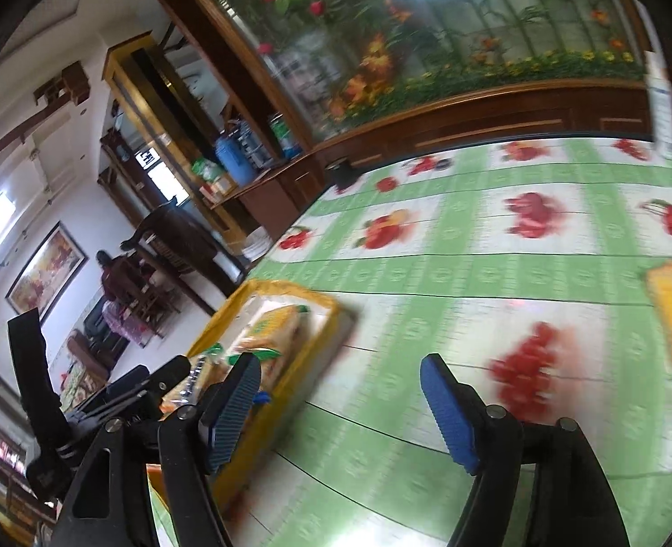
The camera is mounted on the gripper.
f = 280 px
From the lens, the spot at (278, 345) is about 9.6 in away.
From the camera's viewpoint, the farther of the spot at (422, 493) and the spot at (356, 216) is the spot at (356, 216).
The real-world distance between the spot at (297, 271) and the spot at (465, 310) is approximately 10.8 in.
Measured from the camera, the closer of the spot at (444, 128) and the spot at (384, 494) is the spot at (384, 494).
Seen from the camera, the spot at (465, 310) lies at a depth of 8.8 in.
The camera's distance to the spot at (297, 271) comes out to 16.9 in.
